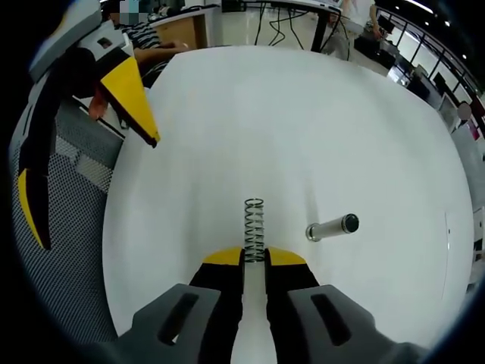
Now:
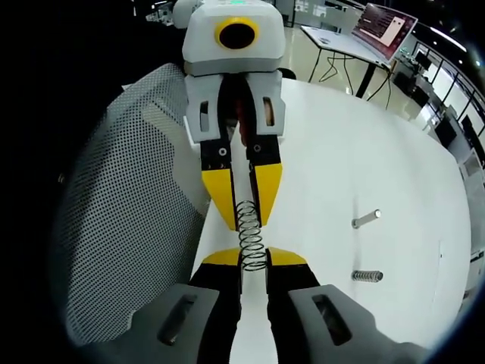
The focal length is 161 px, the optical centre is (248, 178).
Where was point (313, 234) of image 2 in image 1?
hidden
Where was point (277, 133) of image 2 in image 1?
moved
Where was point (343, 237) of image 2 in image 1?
hidden
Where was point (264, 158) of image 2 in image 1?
moved
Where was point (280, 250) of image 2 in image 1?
on the gripper
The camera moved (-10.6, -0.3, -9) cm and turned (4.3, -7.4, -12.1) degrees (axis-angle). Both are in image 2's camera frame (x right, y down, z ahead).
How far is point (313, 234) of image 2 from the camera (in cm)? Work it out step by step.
Match in image 1: hidden, so can't triangulate
Depth ≈ 20.2 cm
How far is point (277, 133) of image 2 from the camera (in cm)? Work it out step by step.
Match in image 1: it moved, so can't triangulate
Depth ≈ 11.8 cm
